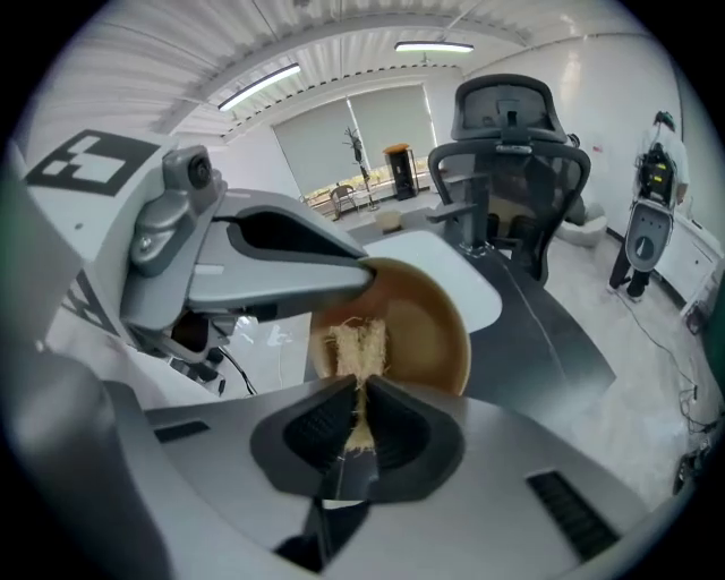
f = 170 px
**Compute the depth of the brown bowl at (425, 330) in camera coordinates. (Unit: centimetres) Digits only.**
12.2

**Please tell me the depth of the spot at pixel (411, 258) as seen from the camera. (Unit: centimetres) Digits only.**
45.0

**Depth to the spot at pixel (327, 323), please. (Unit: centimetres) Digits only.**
14.2

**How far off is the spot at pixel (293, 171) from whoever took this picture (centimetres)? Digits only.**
316.9

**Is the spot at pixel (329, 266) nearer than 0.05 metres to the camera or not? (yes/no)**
No.

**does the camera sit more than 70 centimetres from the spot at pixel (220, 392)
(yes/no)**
Yes.

